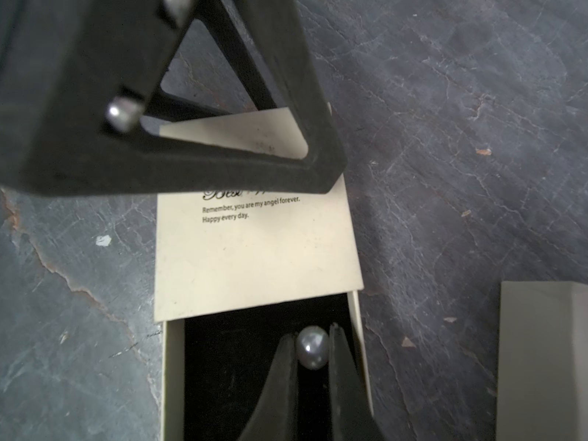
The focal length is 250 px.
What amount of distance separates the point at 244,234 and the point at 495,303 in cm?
12.9

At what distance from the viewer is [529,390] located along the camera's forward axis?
3.85 inches

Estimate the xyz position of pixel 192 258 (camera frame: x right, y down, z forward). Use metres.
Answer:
(-0.040, 0.014, 0.100)

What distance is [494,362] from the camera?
0.380 feet

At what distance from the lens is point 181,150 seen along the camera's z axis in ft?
0.189

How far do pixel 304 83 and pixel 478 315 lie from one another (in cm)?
13.2

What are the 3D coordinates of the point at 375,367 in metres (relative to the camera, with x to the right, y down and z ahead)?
(0.039, 0.065, 0.118)

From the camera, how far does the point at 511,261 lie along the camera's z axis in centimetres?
12.6

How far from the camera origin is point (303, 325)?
0.117 m

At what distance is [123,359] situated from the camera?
12.5 cm

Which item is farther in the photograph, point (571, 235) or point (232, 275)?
point (571, 235)

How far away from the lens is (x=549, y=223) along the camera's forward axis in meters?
0.129

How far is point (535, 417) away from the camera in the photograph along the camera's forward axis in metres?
0.094

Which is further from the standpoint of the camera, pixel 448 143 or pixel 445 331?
pixel 448 143

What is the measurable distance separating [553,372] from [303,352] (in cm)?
9.6

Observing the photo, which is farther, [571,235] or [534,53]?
[534,53]

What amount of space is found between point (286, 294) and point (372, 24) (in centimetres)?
18.1

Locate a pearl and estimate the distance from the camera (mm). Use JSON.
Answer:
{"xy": [312, 347], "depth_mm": 86}
